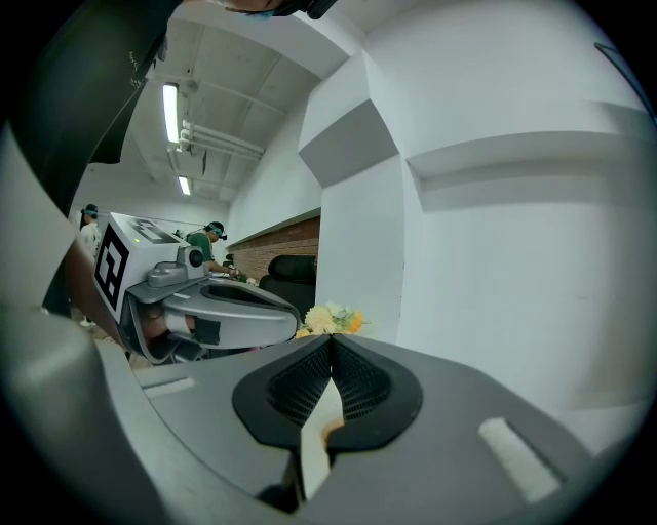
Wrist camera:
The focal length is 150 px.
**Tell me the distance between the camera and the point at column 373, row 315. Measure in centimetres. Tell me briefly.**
46.0 cm.

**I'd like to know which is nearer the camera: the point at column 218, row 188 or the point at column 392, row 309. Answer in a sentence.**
The point at column 392, row 309 is closer.

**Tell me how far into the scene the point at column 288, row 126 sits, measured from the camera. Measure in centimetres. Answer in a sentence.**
It's 135.0 cm away.

